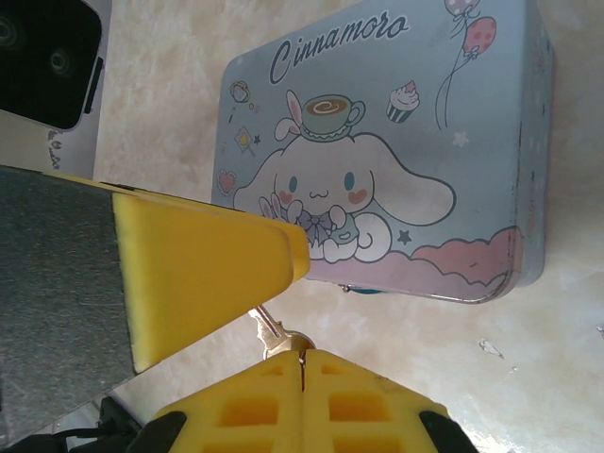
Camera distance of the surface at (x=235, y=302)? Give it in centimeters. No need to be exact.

8 cm

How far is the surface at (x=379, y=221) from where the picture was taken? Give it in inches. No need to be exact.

6 in

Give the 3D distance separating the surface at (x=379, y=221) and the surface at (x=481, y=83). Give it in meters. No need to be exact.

0.06 m

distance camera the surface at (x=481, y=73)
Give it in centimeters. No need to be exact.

13 cm

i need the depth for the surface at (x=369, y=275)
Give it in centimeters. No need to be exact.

16 cm

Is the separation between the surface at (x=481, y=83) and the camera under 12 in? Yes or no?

yes

